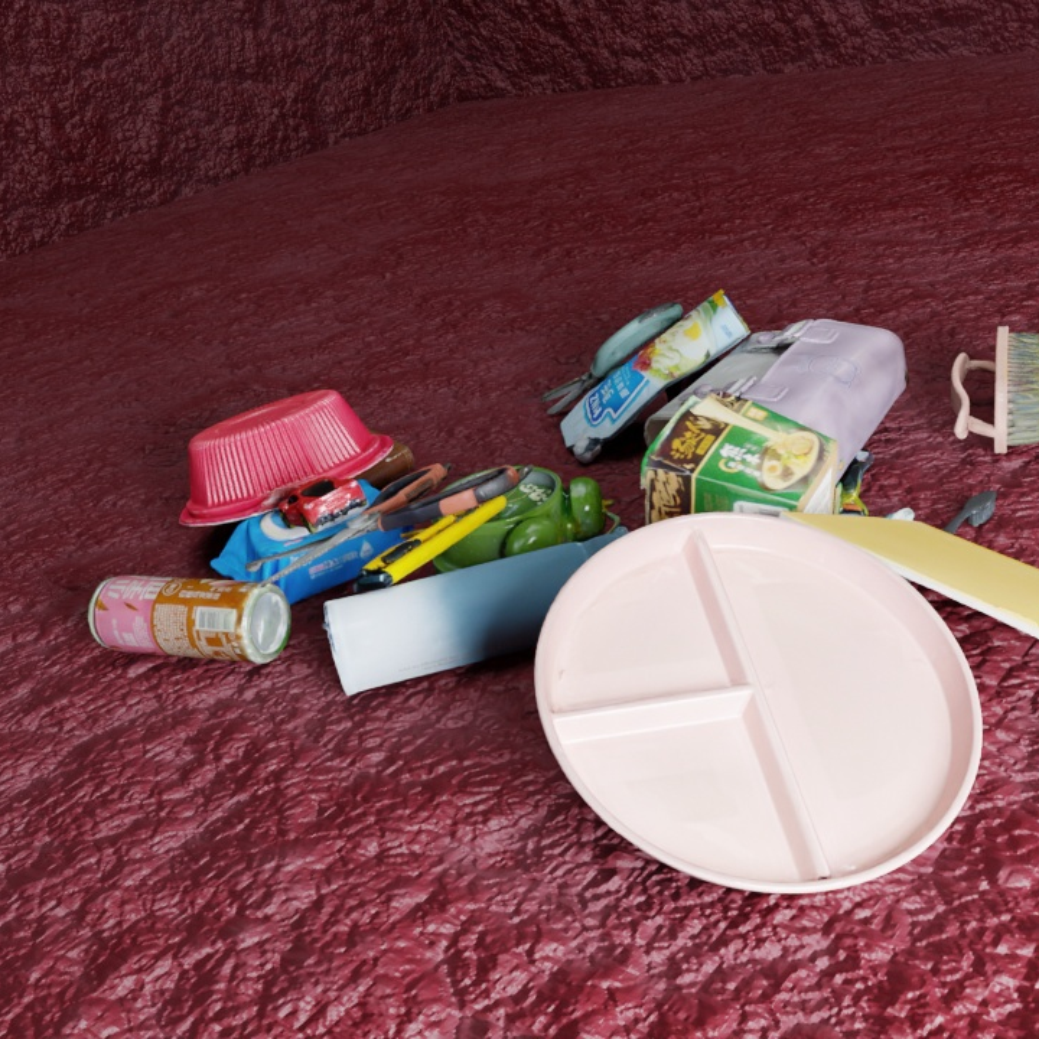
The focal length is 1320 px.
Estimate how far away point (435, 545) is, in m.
0.907
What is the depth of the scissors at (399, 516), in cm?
95.5
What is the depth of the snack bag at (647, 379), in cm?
116.6
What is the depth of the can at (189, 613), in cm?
96.2
